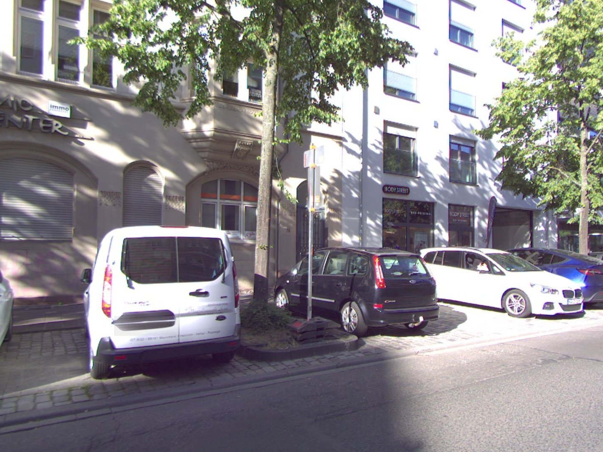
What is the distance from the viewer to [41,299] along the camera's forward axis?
33.0 ft

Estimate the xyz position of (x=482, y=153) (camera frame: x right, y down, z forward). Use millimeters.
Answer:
(8372, -3232, 19460)

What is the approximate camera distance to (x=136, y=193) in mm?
11473

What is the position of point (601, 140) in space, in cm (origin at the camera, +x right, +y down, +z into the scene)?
(1024, -281, 1445)

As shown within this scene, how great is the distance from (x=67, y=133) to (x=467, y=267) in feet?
35.5

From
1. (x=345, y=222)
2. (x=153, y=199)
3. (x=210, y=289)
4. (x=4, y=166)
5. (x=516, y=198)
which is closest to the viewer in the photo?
(x=210, y=289)

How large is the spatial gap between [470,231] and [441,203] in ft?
8.31

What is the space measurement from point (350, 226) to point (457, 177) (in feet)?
21.6

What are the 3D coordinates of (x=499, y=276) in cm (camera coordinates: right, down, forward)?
(484, 118, 1020)

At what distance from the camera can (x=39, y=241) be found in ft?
33.8

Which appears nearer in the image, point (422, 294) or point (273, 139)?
point (422, 294)

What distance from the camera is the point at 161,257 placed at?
474cm

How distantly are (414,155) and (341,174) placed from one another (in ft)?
13.1

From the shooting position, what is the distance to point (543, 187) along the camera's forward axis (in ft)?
54.7

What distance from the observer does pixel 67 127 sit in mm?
10459

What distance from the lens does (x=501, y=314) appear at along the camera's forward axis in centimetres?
965

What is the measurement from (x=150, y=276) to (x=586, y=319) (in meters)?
9.46

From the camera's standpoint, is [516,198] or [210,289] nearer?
[210,289]

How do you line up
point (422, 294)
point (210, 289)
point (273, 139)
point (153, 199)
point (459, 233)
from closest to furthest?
1. point (210, 289)
2. point (422, 294)
3. point (273, 139)
4. point (153, 199)
5. point (459, 233)

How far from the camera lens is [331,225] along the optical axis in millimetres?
14691

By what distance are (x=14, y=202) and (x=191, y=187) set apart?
4418mm

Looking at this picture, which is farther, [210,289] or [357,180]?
[357,180]

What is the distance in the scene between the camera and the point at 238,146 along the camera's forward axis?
40.4ft
